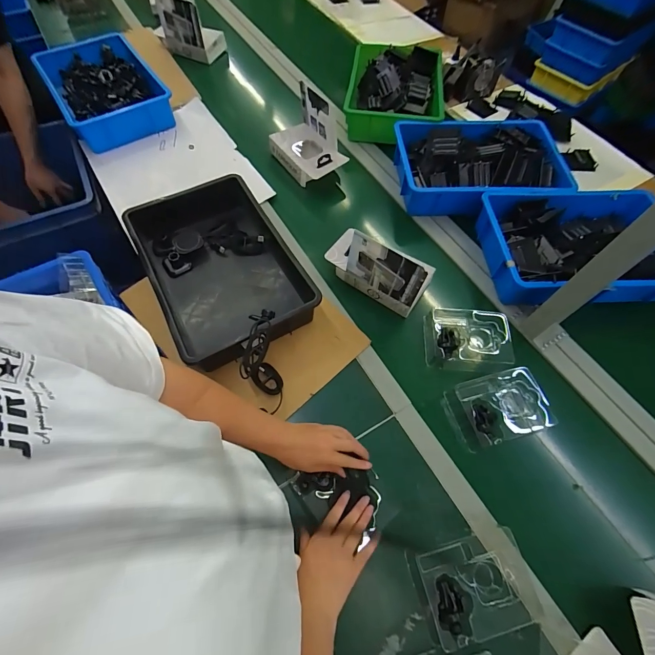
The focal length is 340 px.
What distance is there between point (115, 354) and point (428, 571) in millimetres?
518

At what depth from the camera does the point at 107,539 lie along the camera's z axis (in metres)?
0.167

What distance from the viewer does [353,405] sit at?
2.113 ft

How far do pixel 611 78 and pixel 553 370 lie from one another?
1.715m

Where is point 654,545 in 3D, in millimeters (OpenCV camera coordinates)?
(568, 378, 588)

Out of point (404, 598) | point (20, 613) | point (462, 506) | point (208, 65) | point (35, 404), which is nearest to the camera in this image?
point (20, 613)

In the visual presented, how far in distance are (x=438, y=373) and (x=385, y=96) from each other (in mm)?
906

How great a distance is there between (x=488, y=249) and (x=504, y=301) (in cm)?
13.2

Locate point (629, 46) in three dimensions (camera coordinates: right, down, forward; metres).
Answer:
(1.222, -1.136, 1.370)

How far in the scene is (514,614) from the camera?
1.560 ft

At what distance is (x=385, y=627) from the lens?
0.497 metres

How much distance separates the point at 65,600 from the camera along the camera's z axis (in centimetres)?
14.6

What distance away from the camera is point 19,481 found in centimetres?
16.1

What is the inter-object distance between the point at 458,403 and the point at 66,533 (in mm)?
610

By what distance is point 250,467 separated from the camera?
0.391 m

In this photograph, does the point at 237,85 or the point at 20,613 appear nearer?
the point at 20,613

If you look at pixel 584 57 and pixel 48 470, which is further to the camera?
pixel 584 57

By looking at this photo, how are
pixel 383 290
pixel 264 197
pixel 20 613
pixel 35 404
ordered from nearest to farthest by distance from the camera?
pixel 20 613
pixel 35 404
pixel 383 290
pixel 264 197

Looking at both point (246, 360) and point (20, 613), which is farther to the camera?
point (246, 360)

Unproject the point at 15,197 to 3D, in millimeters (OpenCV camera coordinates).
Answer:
(-977, -406, 1057)

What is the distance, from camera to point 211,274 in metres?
0.787

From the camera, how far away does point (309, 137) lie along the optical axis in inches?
37.48

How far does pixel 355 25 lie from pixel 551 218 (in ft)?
3.925
